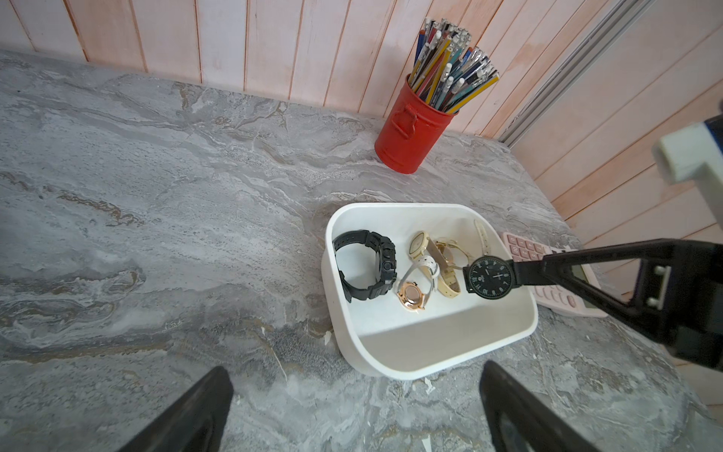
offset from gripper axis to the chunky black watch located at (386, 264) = 3.2 centimetres right, then 5.9 centimetres down
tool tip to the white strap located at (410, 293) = 21.9 centimetres
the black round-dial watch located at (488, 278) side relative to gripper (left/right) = right
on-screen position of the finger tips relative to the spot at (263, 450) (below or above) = above
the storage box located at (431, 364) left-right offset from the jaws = 6.1 centimetres right
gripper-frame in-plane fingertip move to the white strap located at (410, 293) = 6.6 centimetres right, then 11.2 centimetres down
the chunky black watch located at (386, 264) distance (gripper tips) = 17.0 centimetres
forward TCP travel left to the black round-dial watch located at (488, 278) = 13.3 centimetres
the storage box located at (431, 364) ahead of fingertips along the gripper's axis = 7.3 centimetres
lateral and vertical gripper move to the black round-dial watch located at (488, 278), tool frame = 12.7 centimetres right, then 5.8 centimetres down
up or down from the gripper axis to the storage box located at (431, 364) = down
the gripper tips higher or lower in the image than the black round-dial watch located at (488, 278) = lower
